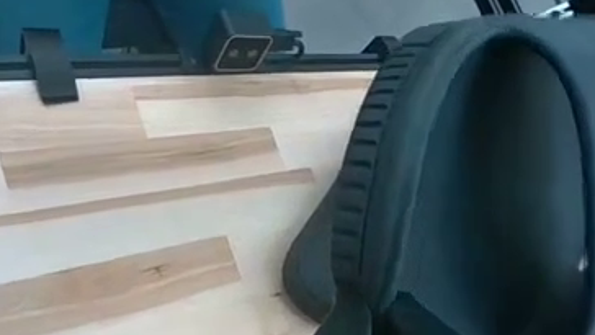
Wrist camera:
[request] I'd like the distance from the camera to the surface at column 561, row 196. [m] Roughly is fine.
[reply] It's about 0.15 m away.
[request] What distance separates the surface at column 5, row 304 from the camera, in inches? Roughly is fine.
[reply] Maybe 13 in.
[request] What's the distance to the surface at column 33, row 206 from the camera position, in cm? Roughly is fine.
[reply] 36 cm, roughly.
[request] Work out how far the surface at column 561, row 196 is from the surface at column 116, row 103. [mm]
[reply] About 346 mm.
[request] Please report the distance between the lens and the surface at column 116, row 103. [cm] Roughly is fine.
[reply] Roughly 42 cm from the viewpoint.
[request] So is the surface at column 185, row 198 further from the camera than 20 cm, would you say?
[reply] Yes
